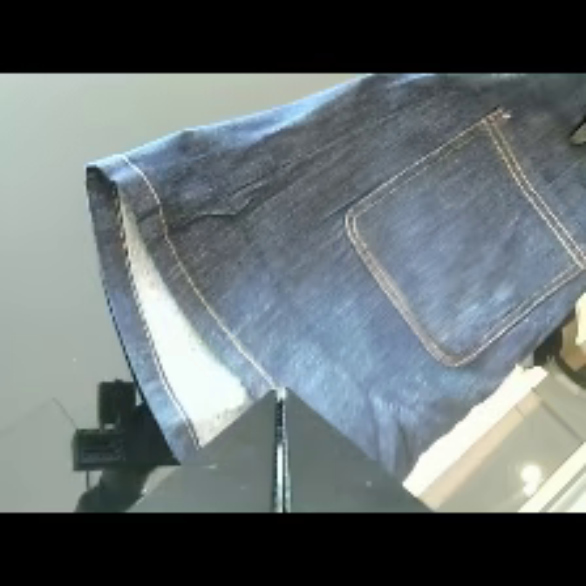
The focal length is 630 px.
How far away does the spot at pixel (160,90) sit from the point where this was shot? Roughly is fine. Around 0.42 meters
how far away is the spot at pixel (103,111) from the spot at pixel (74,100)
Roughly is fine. Around 0.02 meters
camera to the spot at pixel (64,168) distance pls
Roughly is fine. Around 0.40 meters
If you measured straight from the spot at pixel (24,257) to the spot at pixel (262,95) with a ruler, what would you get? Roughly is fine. Around 0.19 meters
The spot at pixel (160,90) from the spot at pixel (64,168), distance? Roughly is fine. Around 0.08 meters
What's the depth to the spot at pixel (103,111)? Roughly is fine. Around 0.41 meters
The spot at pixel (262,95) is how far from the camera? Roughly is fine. Around 0.44 meters
